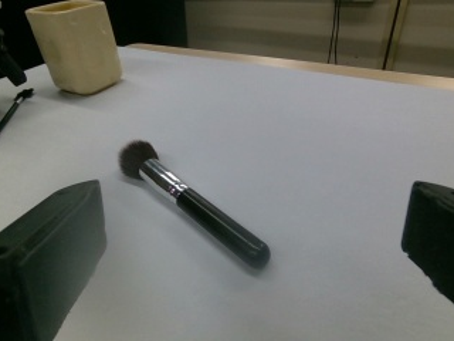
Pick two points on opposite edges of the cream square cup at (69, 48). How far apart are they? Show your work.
Physical size ≈ 9.7 cm
Edge pixels: (42, 56), (112, 36)
Size in the image = √((112 - 42)² + (56 - 36)²) = 73 px
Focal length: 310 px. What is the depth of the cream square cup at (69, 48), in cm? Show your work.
Depth = focal length × physical size / size in the image = 310 × 9.7 / 73 = 41.2 cm
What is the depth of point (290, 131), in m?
0.31
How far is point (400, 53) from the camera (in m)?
1.32
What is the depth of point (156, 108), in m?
0.38
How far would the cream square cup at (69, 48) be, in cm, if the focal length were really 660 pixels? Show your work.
Depth = focal length × physical size / size in the image = 660 × 9.7 / 73 = 87.7 cm
